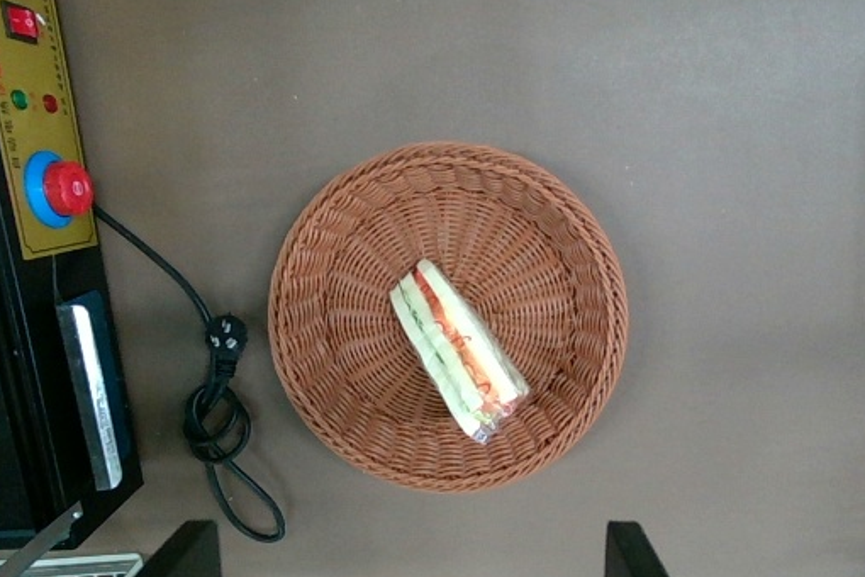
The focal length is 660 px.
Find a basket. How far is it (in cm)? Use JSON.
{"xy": [336, 228], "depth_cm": 54.4}
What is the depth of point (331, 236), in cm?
54.5
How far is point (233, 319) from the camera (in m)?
0.577
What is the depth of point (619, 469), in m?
0.622
